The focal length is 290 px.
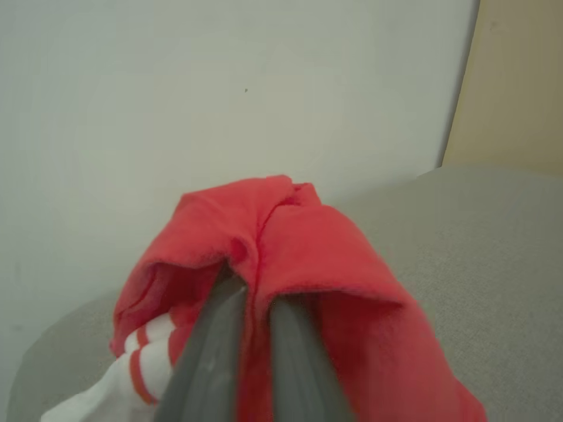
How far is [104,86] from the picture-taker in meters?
0.339

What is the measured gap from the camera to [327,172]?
2.206 ft

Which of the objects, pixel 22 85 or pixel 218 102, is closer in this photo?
pixel 22 85

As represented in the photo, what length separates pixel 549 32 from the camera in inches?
23.96

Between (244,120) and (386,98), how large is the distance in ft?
1.263

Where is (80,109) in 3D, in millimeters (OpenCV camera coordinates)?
(-248, -125, 333)

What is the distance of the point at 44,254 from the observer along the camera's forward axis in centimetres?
37.0

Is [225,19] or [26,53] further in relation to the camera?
[225,19]

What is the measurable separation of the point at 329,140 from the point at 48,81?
504 millimetres

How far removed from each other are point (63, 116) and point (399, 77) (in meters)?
0.672

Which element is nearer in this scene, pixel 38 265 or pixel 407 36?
pixel 38 265

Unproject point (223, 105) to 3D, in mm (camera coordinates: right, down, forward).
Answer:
(-95, -170, 456)

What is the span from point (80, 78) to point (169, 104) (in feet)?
0.366

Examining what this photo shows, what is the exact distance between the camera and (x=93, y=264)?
423 mm

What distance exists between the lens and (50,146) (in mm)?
326

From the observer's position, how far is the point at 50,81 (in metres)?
0.301

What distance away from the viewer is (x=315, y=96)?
0.573 metres
